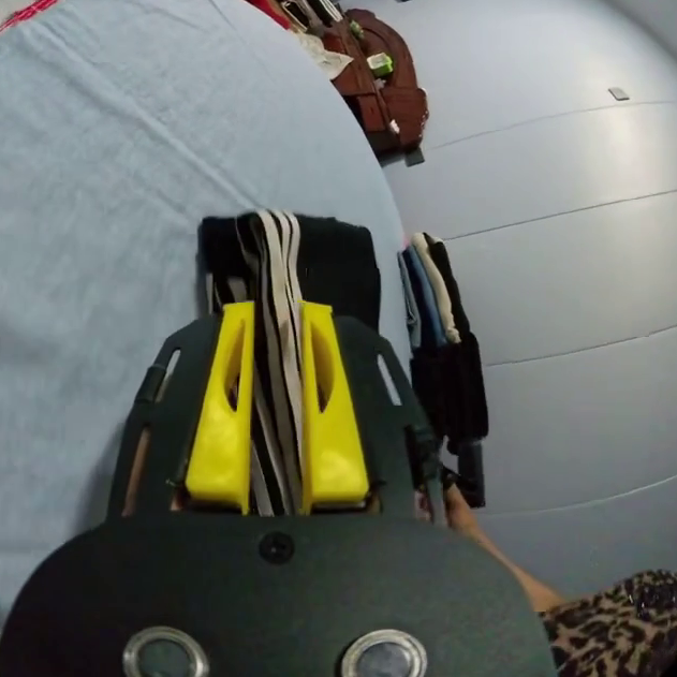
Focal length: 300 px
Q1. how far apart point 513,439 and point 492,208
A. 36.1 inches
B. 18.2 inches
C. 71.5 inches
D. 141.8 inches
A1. A

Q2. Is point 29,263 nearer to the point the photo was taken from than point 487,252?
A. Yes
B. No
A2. A

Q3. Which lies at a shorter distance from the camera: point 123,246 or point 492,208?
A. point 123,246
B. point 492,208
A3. A

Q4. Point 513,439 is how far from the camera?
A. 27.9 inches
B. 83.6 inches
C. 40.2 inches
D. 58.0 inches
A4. C

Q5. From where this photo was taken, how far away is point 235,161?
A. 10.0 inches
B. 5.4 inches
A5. A

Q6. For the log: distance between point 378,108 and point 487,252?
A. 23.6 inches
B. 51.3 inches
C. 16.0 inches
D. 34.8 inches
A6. D

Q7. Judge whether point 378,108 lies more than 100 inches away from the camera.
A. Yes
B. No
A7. B

